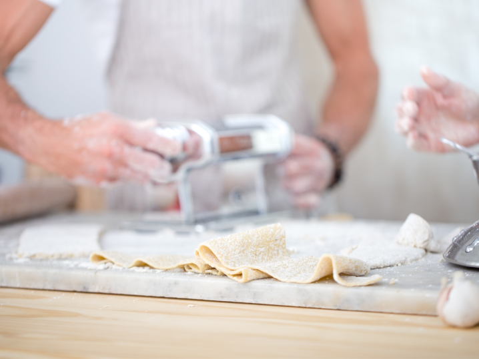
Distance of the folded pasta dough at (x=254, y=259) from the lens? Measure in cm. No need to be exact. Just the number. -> 76
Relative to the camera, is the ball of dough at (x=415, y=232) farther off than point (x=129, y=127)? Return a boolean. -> False
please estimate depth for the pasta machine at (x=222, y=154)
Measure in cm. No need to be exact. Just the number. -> 102
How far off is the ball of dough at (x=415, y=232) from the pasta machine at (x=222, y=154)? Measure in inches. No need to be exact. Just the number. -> 13
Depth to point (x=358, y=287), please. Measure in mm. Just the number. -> 696
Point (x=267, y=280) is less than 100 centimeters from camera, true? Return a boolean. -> True
